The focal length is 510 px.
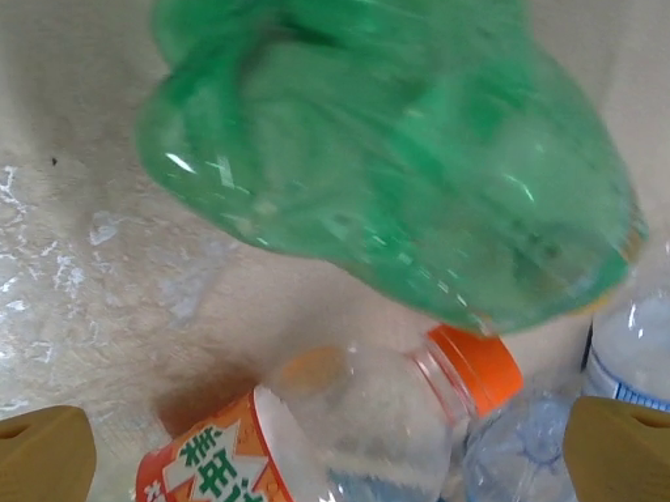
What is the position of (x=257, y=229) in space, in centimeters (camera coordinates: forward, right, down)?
(7.9, -1.2, -0.3)

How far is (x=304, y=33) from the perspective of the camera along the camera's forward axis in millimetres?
68

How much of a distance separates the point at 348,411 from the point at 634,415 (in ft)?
0.290

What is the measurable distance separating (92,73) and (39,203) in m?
0.033

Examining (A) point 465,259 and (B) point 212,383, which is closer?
(A) point 465,259

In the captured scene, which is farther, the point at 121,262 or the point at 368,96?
the point at 121,262

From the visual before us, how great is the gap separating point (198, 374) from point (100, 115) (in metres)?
0.090

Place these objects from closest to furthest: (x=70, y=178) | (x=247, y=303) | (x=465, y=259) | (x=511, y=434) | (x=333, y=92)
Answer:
(x=333, y=92)
(x=465, y=259)
(x=70, y=178)
(x=247, y=303)
(x=511, y=434)

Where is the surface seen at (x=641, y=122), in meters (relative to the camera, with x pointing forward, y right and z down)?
(0.177, 0.106, -0.045)

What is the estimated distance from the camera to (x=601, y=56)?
0.502ft

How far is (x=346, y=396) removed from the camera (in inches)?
6.25

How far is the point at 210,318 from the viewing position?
0.153 metres

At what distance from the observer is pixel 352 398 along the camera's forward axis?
15.8cm

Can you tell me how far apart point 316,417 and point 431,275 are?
79 mm

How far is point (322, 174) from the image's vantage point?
73 mm

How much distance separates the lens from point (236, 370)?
170 mm

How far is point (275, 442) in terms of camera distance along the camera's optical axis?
0.470ft
